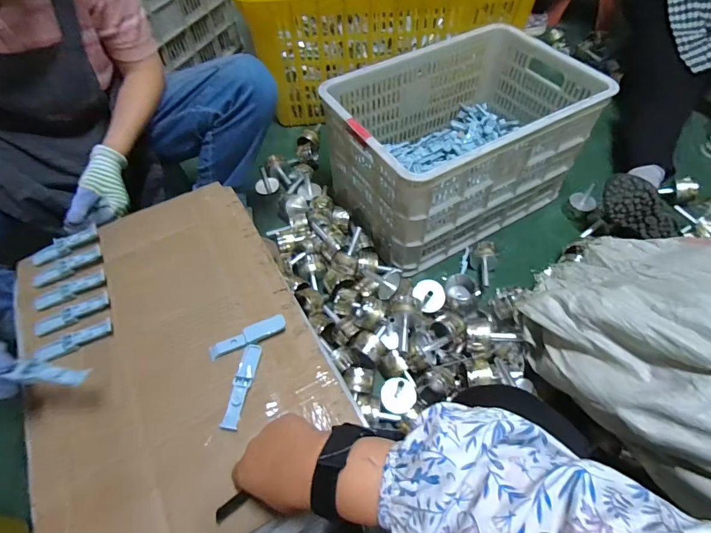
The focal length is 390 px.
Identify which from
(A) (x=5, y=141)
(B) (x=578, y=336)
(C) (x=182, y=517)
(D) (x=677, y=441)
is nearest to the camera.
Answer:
(C) (x=182, y=517)

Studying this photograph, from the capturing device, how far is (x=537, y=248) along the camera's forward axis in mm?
937

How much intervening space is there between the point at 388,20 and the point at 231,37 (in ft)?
2.364

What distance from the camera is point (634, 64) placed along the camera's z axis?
1168 millimetres

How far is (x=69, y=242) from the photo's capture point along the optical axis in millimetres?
574

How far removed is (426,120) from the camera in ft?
3.495

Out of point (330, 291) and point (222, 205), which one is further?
point (330, 291)

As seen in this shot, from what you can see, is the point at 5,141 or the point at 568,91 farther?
the point at 568,91

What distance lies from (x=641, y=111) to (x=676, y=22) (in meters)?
0.229

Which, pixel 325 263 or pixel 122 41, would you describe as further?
pixel 325 263

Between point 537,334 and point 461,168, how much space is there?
0.311 metres

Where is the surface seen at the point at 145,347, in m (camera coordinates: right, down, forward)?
(-0.270, 0.104, 0.500)

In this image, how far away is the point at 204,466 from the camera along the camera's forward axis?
0.417 metres

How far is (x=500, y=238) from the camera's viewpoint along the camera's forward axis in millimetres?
1022

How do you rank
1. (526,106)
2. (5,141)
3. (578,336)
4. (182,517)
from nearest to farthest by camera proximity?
(182,517) < (578,336) < (5,141) < (526,106)

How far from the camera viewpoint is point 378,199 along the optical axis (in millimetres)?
824

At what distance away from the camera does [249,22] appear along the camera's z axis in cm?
101.5

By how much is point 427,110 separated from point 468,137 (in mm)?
137

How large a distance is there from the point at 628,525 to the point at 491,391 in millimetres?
174

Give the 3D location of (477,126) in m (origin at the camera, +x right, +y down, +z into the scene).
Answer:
(0.341, -0.392, 1.087)

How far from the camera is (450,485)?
0.833 ft

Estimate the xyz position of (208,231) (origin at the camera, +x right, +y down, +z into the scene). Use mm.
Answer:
(-227, -54, 603)

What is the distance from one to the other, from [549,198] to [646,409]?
65.6cm
